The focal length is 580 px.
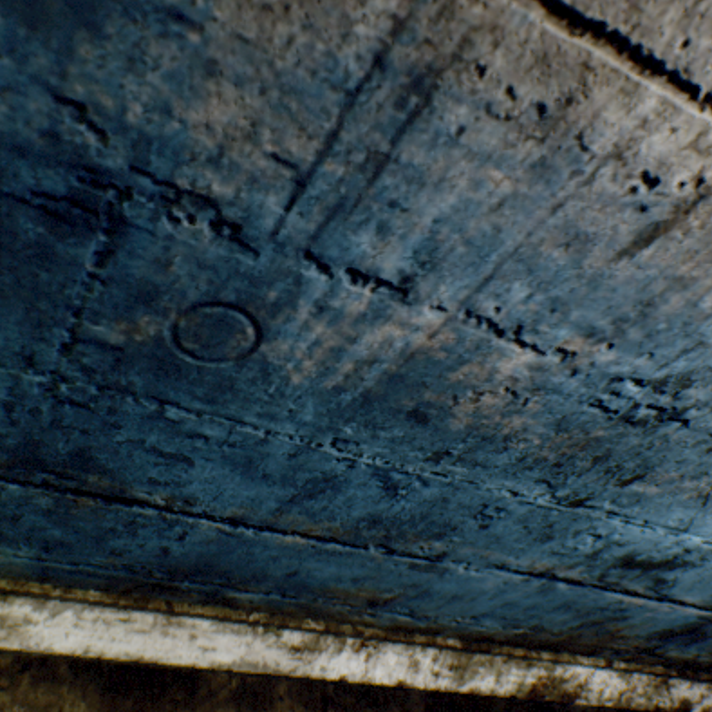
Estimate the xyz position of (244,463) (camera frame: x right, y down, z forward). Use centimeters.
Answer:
(-19, 17, 98)

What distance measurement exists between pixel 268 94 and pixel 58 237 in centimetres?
28

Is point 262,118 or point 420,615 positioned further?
point 420,615

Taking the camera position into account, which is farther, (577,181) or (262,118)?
(577,181)

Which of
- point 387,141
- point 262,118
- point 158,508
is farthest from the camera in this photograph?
point 158,508

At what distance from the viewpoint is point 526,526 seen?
1.27 m

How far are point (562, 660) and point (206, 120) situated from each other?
205 centimetres

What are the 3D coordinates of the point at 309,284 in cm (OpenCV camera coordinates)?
(-6, -9, 68)

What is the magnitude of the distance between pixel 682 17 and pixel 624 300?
0.35m

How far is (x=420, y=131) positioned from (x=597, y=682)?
2.15 meters

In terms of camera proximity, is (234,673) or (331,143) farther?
(234,673)

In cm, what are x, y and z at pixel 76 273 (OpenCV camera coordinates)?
(-32, -9, 62)

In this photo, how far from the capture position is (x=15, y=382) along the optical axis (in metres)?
0.76

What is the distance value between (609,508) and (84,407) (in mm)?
999

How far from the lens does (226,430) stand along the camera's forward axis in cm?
90

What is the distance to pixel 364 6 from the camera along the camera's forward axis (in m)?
0.44

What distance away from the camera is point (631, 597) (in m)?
1.67

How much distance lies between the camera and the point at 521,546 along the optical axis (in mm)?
1352

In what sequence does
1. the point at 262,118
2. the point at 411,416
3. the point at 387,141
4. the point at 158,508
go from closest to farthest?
1. the point at 262,118
2. the point at 387,141
3. the point at 411,416
4. the point at 158,508

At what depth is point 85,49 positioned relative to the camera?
0.44 metres

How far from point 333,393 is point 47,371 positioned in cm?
40

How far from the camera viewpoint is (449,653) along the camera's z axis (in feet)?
6.07

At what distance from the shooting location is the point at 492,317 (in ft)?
2.50
